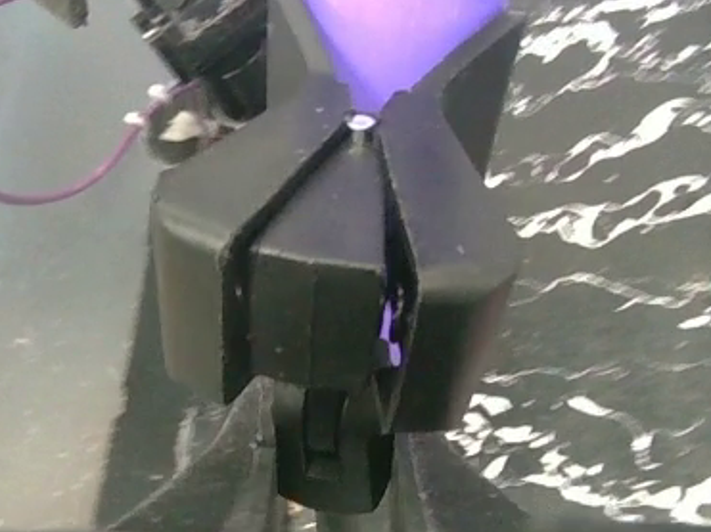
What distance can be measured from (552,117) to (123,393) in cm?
31.6

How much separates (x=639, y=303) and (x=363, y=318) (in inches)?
13.53

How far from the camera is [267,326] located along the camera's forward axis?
0.08m

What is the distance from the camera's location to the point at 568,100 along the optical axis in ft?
1.54

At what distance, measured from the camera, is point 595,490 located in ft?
1.15

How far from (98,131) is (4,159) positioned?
0.300 ft

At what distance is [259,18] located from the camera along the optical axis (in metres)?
0.45

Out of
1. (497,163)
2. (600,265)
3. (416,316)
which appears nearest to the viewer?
(416,316)

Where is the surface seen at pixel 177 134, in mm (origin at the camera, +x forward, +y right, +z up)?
(561, -132, 97)

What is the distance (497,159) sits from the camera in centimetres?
46.3

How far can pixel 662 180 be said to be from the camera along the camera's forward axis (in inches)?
16.56

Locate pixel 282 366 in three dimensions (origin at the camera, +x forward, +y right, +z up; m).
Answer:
(0.084, -0.008, -0.011)

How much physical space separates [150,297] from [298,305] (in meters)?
0.44

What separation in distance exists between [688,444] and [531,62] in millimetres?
263

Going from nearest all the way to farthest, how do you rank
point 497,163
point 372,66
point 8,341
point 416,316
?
point 416,316 < point 372,66 < point 497,163 < point 8,341

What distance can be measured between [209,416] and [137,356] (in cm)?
7.3

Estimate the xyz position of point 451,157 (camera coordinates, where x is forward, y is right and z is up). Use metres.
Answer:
(0.093, 0.012, 0.013)

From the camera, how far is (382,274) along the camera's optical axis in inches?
3.03

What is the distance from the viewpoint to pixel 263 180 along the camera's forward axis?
8.5 cm

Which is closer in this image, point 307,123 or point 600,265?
point 307,123

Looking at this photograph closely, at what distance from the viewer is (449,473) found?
9.6cm

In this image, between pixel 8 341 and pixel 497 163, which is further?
pixel 8 341

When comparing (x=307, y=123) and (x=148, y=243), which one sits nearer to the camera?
(x=307, y=123)
